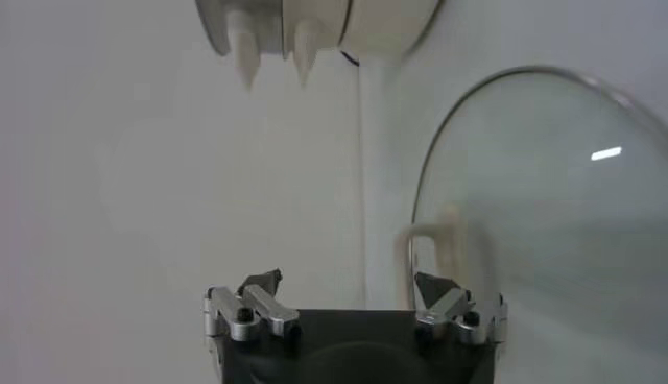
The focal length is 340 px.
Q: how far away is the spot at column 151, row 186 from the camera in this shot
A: 59.6 centimetres
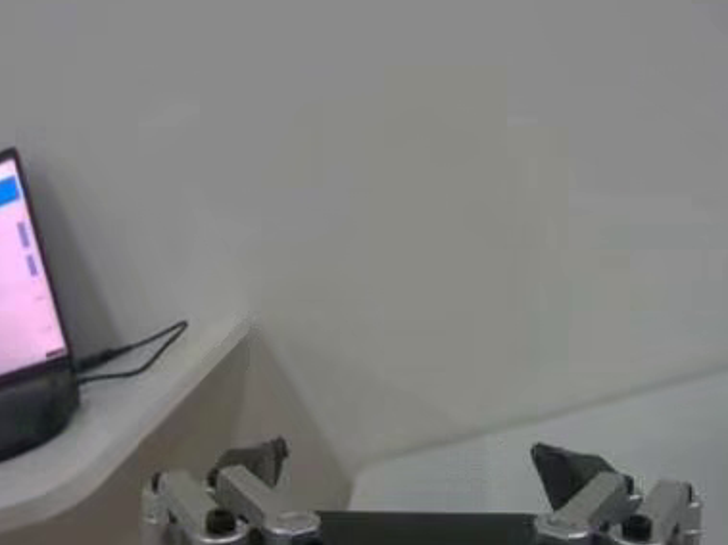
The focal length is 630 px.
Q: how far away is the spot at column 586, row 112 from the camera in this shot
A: 60.0 centimetres
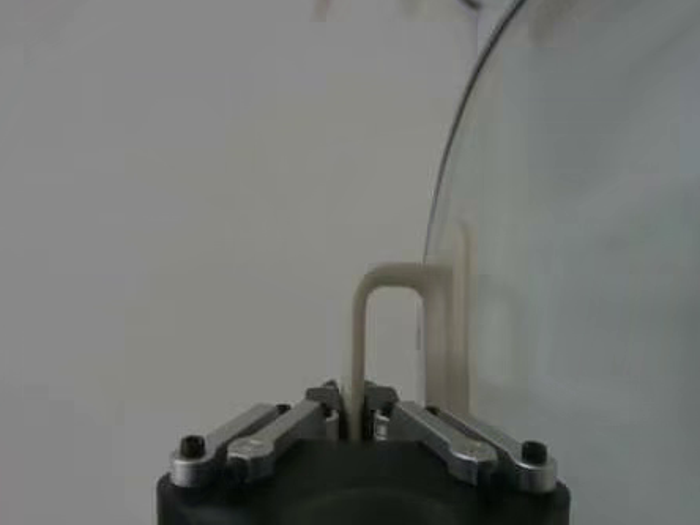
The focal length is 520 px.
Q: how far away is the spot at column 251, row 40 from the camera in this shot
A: 60.3 centimetres
